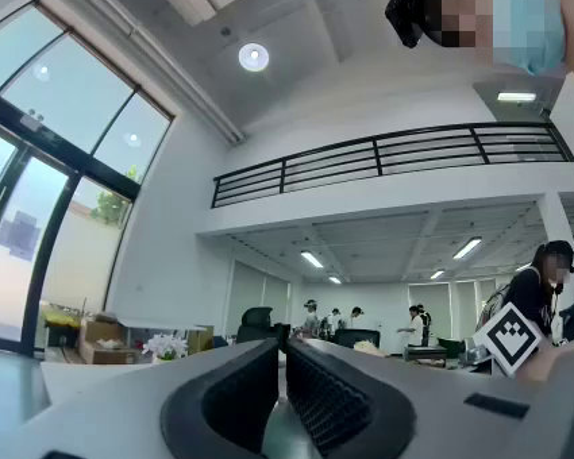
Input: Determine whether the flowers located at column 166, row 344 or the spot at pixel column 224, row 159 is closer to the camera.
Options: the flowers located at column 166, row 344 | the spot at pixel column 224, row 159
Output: the flowers located at column 166, row 344
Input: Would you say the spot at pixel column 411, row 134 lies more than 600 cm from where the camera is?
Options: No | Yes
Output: No
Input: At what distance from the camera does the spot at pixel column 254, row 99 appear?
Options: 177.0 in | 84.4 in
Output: 177.0 in
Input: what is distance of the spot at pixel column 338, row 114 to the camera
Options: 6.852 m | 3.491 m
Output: 3.491 m
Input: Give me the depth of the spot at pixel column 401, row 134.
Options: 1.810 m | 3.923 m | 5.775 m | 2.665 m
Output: 2.665 m
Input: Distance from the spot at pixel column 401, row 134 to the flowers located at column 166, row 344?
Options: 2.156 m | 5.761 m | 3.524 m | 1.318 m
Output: 3.524 m
